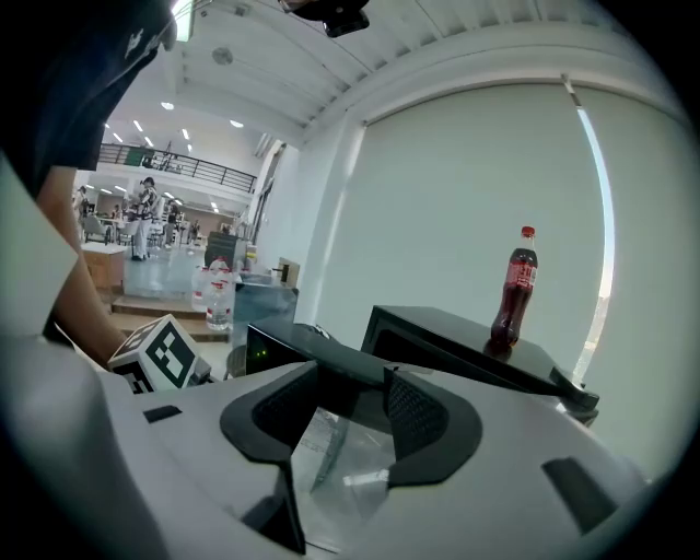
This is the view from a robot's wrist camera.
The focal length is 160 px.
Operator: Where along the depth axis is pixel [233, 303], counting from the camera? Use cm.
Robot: I'd say 103.6 cm.
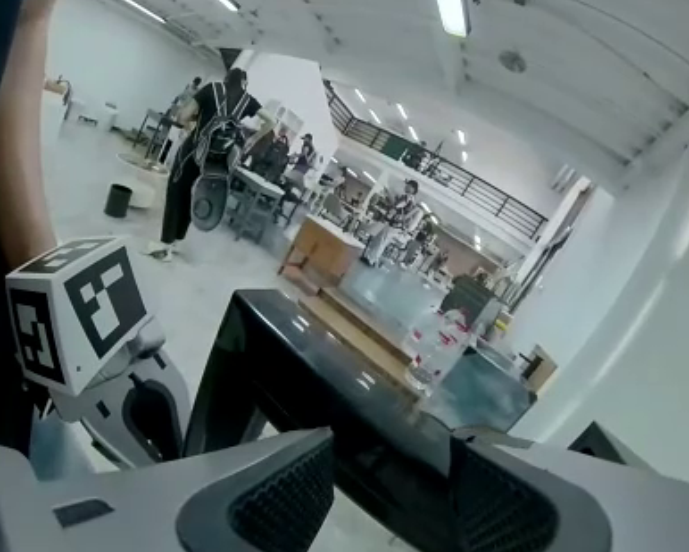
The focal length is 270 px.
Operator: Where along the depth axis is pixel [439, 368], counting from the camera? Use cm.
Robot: I'd say 190.8 cm.
